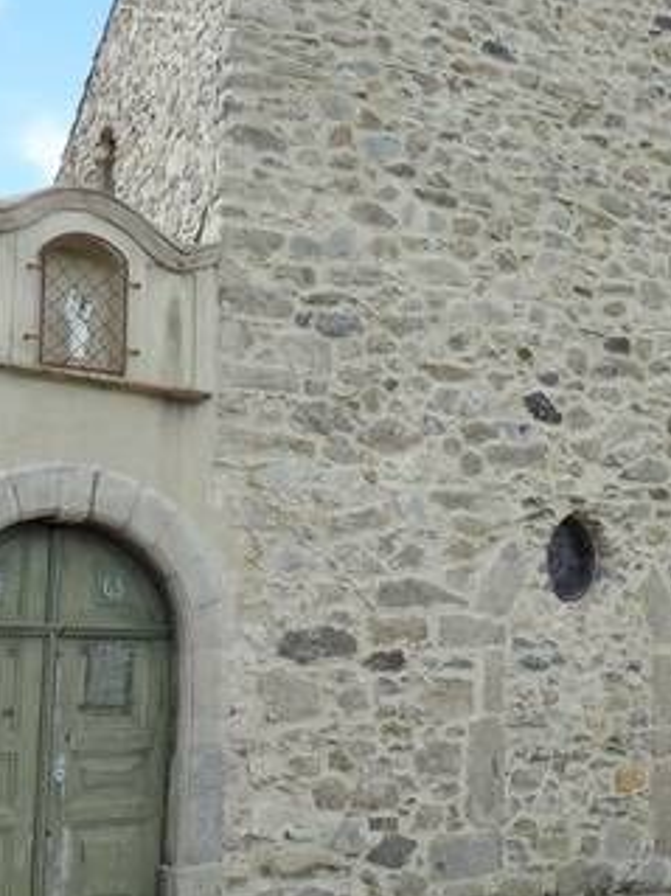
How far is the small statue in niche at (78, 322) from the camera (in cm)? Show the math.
Edge pixels: (79, 290), (78, 362)
True span ~ 35.9 cm
Span in the image = sqrt((79 - 78)**2 + (362 - 290)**2) = 72 px
Focal length ~ 1340 px
Depth = focal length * true span / span in the image = 1340 * 35.9 / 72 = 668.1 cm
